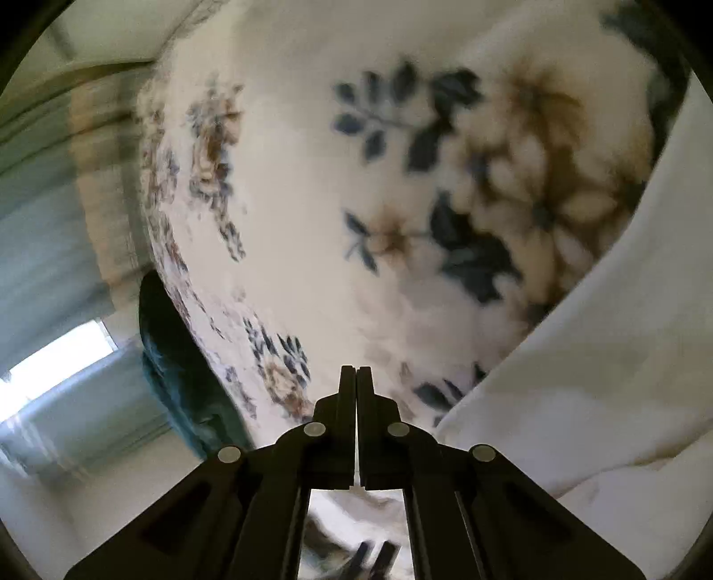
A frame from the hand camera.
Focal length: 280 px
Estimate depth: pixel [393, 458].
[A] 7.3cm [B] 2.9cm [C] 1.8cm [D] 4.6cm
A

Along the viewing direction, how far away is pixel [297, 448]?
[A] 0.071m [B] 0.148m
A

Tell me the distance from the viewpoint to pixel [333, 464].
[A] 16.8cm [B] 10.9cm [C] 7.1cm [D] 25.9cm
C

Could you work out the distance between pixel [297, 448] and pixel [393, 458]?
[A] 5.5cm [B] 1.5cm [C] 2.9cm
C

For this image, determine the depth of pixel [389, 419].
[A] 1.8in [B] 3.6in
B

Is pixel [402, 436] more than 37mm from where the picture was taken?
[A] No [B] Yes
B

